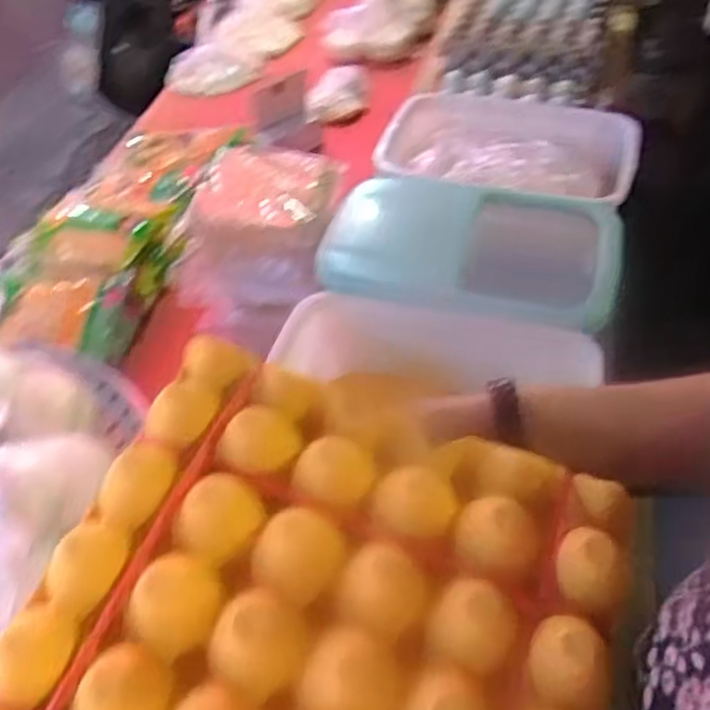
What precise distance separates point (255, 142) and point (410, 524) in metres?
1.138

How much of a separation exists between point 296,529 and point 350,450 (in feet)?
0.200

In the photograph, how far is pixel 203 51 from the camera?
170.6cm

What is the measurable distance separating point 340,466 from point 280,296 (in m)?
0.601

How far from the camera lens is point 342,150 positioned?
148.9cm

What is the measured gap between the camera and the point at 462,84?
1411 millimetres

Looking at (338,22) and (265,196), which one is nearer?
(265,196)

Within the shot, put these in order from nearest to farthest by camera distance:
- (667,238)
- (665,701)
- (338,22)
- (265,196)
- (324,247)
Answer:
1. (665,701)
2. (324,247)
3. (265,196)
4. (667,238)
5. (338,22)

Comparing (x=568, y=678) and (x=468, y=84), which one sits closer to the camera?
(x=568, y=678)

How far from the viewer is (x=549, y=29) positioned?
140.9cm

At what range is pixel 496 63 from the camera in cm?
140.2

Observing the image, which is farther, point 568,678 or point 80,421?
point 80,421

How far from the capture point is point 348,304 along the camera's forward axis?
86.1 cm

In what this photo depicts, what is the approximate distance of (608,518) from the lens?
0.423m

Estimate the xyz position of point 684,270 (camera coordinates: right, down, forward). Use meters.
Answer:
(0.582, -0.150, 1.282)

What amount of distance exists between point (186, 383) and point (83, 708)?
0.193 metres

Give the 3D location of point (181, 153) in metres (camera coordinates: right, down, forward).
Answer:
(-0.335, -0.389, 1.391)

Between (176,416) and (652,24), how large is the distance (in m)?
2.151

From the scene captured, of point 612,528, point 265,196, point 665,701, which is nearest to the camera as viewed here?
point 665,701

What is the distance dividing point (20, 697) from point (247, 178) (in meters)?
0.763

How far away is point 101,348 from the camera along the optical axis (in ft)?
3.623

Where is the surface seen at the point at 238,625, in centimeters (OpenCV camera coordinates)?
(-5.8, 13.4, 36.9)

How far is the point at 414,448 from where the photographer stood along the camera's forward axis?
0.440 m
